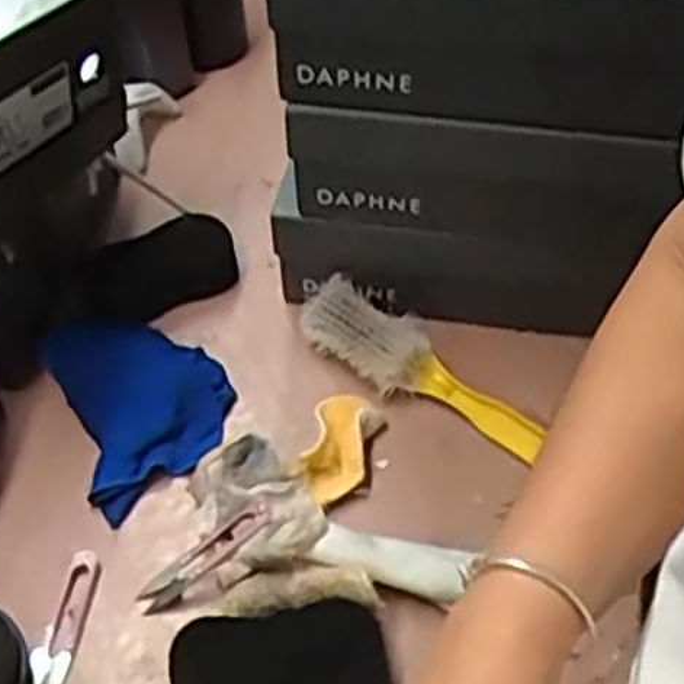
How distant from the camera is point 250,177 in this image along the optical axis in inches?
38.47

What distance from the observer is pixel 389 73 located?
66.8 cm

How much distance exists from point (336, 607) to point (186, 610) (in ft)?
0.332

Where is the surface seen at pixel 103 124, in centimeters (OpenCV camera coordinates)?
(-17.3, -15.8, 77.6)

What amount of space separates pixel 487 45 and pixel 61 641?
45.1 centimetres

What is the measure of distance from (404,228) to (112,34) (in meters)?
0.298

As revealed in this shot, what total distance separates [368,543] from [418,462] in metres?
0.080

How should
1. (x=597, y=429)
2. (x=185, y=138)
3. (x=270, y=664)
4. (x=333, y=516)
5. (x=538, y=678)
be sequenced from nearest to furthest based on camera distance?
1. (x=538, y=678)
2. (x=597, y=429)
3. (x=270, y=664)
4. (x=333, y=516)
5. (x=185, y=138)

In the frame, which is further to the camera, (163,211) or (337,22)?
(163,211)

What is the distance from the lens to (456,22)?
63.9cm

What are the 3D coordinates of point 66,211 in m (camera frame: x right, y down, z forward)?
(-0.197, -0.093, 0.758)

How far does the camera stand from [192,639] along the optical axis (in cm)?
62.7

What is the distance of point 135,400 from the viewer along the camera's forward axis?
2.451ft

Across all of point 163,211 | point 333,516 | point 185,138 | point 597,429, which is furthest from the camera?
point 185,138

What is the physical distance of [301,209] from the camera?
76.5 centimetres

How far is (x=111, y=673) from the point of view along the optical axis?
2.109 feet

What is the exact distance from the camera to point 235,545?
66.6 cm

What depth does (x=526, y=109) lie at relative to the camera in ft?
2.249

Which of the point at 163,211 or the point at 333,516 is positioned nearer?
the point at 333,516

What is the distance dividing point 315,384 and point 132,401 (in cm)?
14.3

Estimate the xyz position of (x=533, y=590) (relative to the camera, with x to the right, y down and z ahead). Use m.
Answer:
(0.071, 0.093, 0.392)

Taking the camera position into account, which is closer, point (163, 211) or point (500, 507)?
point (500, 507)

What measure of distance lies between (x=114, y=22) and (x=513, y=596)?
631mm
